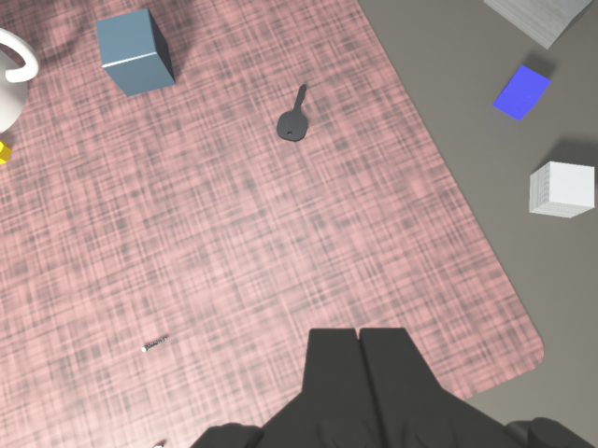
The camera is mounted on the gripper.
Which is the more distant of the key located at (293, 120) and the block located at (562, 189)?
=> key
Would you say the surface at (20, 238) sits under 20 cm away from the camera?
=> nope
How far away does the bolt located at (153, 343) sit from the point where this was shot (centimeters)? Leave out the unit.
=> 29.9
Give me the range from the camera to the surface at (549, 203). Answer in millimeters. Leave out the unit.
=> 287
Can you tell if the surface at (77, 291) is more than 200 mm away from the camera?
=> yep
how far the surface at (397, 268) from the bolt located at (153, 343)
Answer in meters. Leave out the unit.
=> 0.189
